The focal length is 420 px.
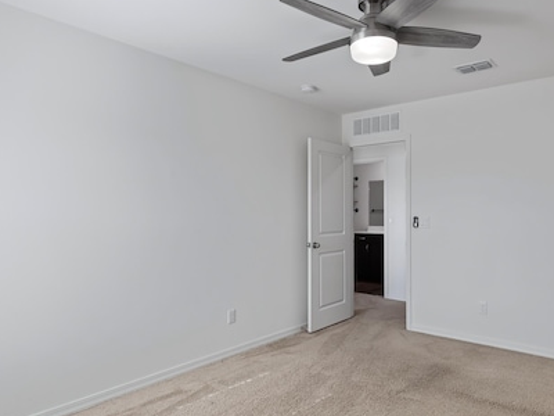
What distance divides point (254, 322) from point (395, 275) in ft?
9.23

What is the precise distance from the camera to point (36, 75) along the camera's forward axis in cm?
275

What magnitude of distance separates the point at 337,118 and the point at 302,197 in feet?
3.78

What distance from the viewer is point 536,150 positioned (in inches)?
140

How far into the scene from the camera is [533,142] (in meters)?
3.56

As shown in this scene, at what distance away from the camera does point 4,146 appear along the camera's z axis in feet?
8.61

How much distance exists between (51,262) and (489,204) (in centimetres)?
358

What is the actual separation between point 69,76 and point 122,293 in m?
1.48

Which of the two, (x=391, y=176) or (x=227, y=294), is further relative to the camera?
(x=391, y=176)

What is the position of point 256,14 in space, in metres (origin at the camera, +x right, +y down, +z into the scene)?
(-0.11, -1.16, 2.57)

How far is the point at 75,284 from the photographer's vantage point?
9.51ft

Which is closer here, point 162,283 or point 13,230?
point 13,230

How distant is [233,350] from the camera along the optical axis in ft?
12.5

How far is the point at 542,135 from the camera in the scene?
3517 millimetres

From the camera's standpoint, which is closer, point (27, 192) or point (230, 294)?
point (27, 192)

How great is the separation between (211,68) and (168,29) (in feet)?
2.45

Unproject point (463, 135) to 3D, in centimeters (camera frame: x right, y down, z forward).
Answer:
(185, -72, 402)

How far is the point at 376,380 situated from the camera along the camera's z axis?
311 centimetres

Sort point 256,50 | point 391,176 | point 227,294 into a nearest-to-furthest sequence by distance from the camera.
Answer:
point 256,50, point 227,294, point 391,176

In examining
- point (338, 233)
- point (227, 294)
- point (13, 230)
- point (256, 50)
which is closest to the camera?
point (13, 230)

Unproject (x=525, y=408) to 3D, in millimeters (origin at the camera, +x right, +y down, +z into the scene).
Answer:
(1600, 1287, 2561)

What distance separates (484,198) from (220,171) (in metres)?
2.48

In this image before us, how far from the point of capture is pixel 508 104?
12.2 feet
